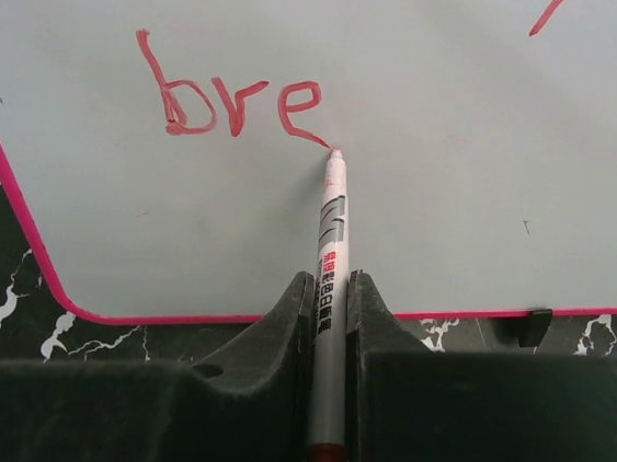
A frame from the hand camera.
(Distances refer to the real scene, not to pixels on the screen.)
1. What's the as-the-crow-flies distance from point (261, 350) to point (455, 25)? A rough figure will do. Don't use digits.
Six inches.
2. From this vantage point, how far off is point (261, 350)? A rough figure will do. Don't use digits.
Three inches.
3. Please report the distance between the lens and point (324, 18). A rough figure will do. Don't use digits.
Seven inches.
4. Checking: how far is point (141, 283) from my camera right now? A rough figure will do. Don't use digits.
Ten inches.
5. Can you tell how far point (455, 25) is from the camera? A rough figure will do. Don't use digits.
Seven inches.
